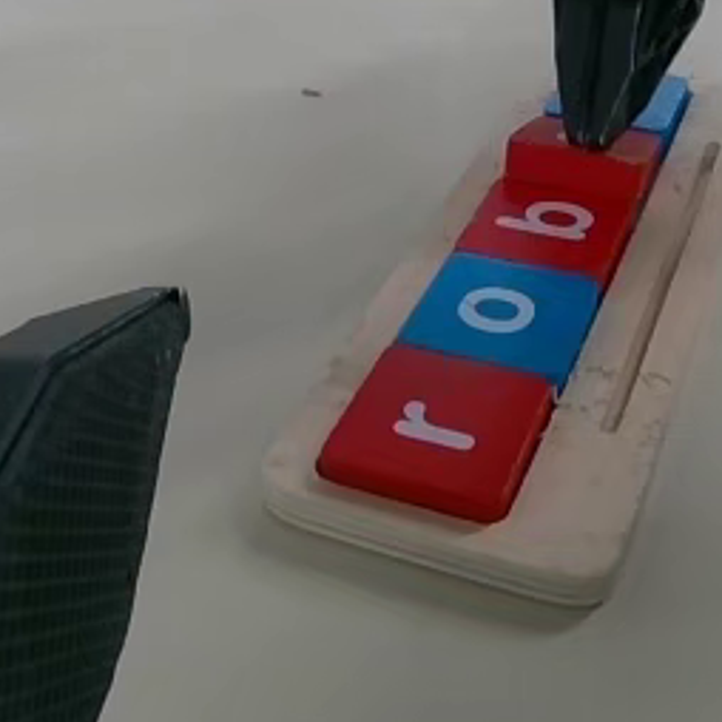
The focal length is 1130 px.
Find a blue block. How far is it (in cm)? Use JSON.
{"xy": [498, 314], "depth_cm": 20.9}
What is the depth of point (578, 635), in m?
0.164
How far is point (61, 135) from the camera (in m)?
0.286
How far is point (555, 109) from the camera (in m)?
0.278
